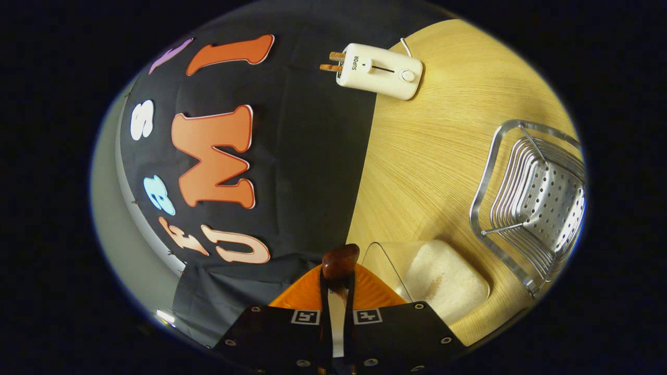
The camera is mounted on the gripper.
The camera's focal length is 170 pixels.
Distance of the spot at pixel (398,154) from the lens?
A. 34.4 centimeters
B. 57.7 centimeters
A
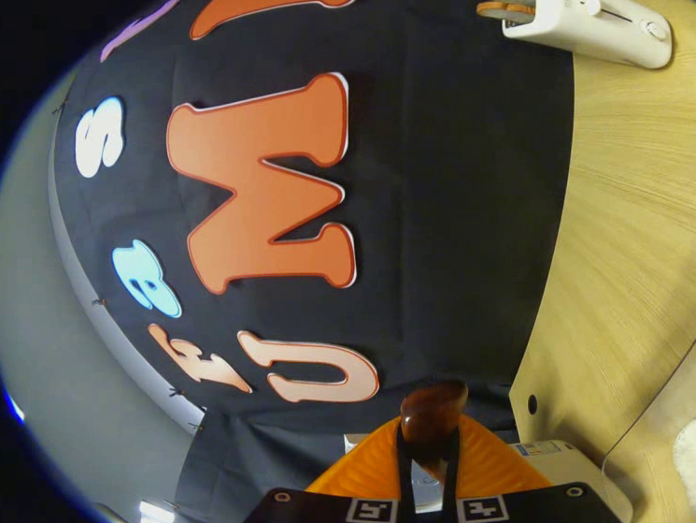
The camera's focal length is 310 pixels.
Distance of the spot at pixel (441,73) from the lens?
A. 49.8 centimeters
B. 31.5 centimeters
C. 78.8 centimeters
B
